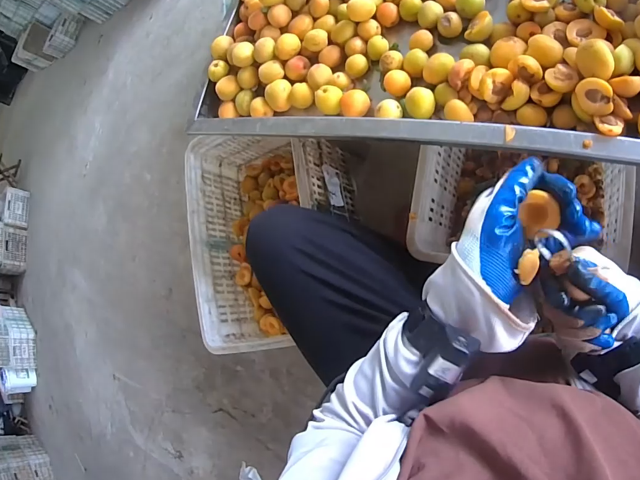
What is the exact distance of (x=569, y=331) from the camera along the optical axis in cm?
28.8

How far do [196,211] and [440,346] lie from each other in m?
0.752

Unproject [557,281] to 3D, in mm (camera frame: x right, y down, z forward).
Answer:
(198, 40, 276)

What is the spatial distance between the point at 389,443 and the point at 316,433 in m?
0.106

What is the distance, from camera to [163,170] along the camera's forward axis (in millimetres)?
1429

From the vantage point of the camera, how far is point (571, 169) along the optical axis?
2.105 ft

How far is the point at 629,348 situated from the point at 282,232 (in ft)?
1.373

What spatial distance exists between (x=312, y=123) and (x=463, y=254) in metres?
0.314

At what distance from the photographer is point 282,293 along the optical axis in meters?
0.483

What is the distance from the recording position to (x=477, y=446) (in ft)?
0.772

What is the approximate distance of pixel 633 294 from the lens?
0.271 metres

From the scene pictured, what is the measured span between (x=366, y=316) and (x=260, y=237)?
16.5 centimetres

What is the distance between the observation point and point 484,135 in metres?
0.384

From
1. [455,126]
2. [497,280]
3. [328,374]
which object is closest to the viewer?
[497,280]

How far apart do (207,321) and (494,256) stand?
2.340 ft

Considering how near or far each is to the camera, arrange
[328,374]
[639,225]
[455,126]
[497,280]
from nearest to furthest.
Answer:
1. [497,280]
2. [455,126]
3. [328,374]
4. [639,225]

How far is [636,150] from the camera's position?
11.15 inches

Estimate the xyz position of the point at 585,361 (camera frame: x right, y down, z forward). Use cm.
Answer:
(28.0, 14.5, 32.7)

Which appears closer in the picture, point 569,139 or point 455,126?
point 569,139

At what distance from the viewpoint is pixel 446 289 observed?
0.308 meters

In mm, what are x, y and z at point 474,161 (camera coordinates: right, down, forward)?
(349, -179, 801)

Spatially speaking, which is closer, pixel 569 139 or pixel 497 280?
pixel 497 280
